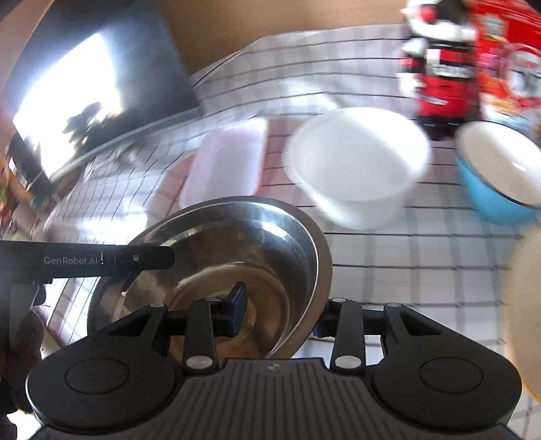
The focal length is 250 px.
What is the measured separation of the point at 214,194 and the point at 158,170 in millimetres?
123

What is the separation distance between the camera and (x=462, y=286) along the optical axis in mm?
188

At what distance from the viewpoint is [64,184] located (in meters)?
0.66

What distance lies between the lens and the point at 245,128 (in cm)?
39.0

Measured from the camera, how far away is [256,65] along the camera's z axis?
378 mm

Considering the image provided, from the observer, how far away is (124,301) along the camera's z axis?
0.461 ft

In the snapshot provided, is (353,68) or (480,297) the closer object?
(480,297)

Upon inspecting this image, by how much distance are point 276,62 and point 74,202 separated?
57.2 centimetres

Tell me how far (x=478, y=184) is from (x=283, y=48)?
35.7 cm

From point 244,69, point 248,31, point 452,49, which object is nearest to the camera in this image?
point 452,49

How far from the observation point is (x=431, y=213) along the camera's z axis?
0.25m

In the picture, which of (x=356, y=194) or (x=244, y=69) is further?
(x=244, y=69)

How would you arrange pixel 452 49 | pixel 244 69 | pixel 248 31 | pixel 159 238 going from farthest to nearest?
1. pixel 244 69
2. pixel 248 31
3. pixel 452 49
4. pixel 159 238

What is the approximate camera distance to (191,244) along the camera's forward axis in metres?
0.16

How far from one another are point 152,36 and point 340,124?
0.31m

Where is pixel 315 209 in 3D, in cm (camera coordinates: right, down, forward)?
(5.1, -2.3, 30.2)

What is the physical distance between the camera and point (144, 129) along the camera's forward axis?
418mm

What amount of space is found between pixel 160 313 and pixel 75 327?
1.348 ft

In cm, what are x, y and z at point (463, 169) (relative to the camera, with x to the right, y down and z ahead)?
(19.4, -6.1, 19.8)

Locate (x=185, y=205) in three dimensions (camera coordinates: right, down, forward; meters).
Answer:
(-0.120, -0.031, 0.330)

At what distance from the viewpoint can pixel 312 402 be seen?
4.3 centimetres

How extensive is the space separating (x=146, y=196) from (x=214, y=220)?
263mm

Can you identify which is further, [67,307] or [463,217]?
[67,307]
